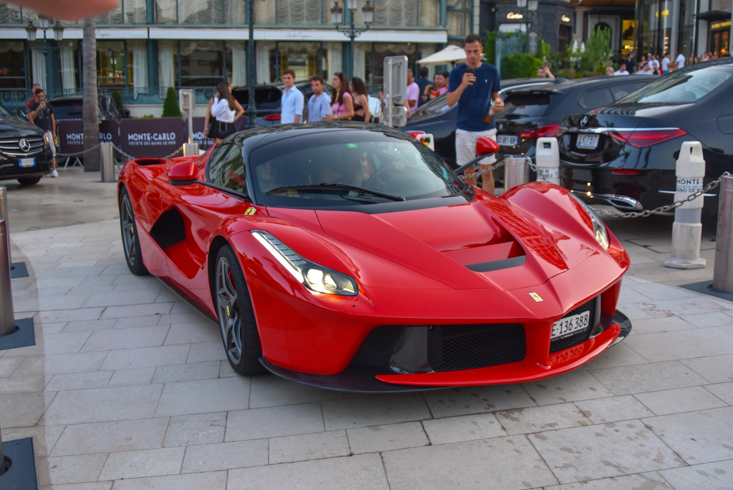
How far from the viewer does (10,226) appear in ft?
32.6

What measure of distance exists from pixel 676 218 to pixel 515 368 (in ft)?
11.4

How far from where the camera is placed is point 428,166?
4.99m

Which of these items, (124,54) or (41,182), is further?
(124,54)

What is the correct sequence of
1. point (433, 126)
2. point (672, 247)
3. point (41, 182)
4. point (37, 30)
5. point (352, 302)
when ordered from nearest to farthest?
point (352, 302) → point (672, 247) → point (433, 126) → point (41, 182) → point (37, 30)

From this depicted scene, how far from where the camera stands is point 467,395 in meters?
3.86

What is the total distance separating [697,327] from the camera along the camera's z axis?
478cm

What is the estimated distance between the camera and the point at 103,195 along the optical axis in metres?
12.9

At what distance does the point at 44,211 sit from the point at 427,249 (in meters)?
8.86

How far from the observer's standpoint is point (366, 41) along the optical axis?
1309 inches

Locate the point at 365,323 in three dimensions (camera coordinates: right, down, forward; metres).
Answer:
(-0.01, 0.35, 3.35)

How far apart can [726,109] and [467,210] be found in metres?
3.86

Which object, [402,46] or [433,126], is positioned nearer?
[433,126]

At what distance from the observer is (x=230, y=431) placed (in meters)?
3.54

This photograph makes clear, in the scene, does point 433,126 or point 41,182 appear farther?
point 41,182

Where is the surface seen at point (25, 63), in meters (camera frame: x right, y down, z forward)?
(-14.36, -7.63, 32.38)

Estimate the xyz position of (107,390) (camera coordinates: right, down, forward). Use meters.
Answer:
(-1.40, 0.79, 4.12)

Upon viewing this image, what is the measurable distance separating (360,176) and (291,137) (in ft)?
1.91

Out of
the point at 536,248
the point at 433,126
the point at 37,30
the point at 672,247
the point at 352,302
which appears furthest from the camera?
the point at 37,30

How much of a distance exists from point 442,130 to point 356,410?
25.9ft

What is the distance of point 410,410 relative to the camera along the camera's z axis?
12.2ft

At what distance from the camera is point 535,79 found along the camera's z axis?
40.2 feet

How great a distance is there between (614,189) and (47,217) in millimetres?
7616
